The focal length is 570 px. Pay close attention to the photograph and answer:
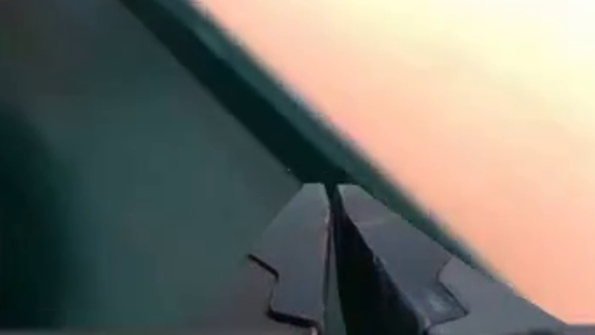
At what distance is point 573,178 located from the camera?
0.198 meters

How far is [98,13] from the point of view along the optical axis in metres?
0.272

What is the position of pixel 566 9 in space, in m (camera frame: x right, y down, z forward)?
(0.102, -0.060, 0.213)

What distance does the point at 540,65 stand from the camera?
0.211 meters

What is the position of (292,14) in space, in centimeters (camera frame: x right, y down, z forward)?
(-0.2, -6.6, 24.3)

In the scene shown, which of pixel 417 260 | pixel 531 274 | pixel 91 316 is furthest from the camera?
pixel 91 316

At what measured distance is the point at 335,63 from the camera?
232 mm

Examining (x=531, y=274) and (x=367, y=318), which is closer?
(x=367, y=318)

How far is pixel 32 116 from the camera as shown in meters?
0.265

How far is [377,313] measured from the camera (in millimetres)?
80

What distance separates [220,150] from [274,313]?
0.175 metres

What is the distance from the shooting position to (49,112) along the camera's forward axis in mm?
263

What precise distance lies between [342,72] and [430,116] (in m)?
0.040

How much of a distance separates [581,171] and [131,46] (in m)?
0.195

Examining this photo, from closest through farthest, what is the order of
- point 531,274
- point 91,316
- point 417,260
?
point 417,260 < point 531,274 < point 91,316

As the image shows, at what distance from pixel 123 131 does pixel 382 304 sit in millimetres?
197

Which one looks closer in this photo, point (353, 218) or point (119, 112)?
point (353, 218)

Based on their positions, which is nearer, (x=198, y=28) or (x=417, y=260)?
(x=417, y=260)

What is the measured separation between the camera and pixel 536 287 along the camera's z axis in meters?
0.192

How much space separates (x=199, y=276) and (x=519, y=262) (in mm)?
115

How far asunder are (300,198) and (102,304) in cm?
16.0

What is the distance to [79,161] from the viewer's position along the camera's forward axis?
25.1 centimetres

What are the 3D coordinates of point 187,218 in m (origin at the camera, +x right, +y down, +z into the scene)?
(-0.044, 0.020, 0.230)
